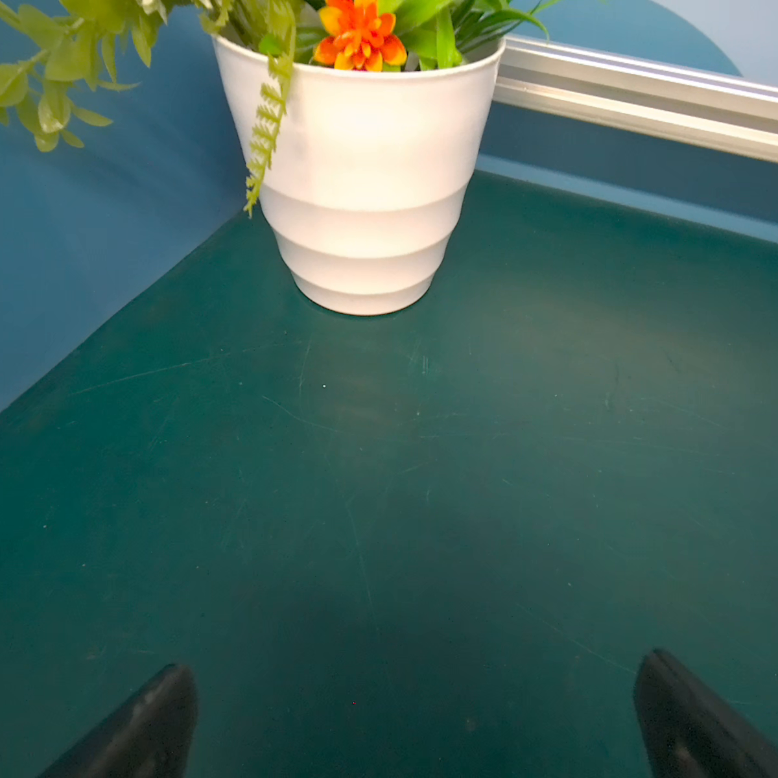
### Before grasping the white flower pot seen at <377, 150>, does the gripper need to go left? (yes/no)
yes

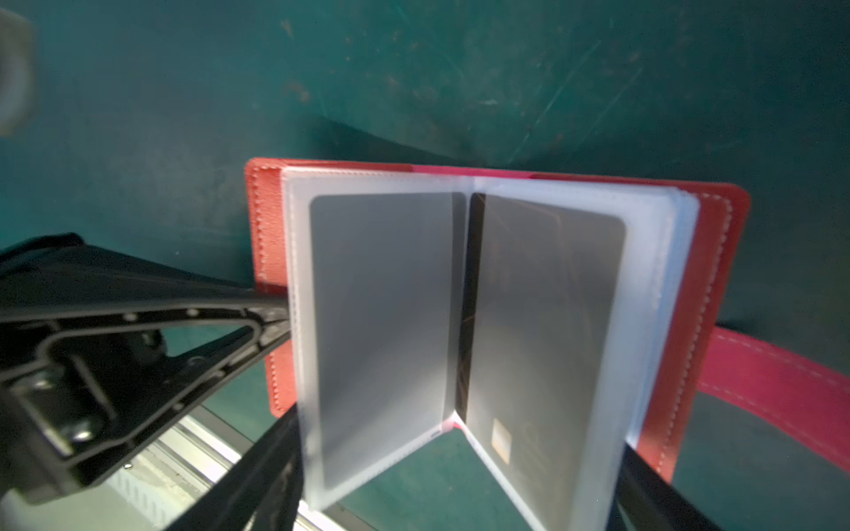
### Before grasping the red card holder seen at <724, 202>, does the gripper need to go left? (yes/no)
no

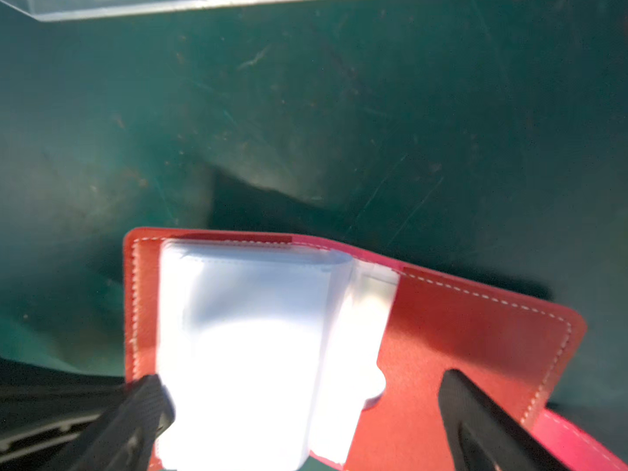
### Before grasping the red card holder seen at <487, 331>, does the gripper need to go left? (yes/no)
no

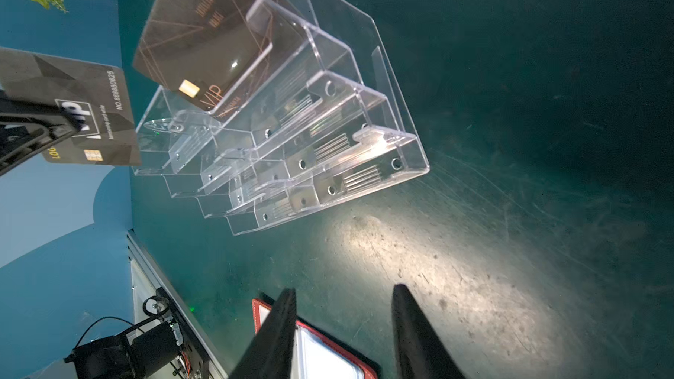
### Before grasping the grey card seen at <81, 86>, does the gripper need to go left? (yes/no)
yes

